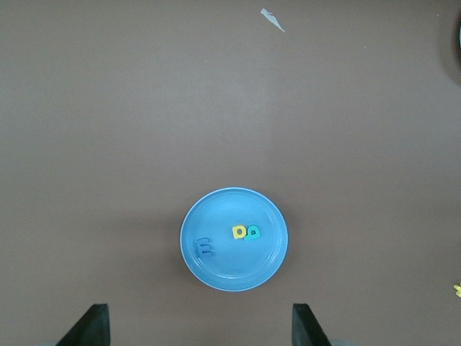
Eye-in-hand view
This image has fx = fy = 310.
> does the tool need to go right to center on the blue plate seen at (233, 237)
yes
> Let me know the depth of the blue plate seen at (233, 237). (Unit: centimetres) Tell me briefly.
59.1 cm from the camera.
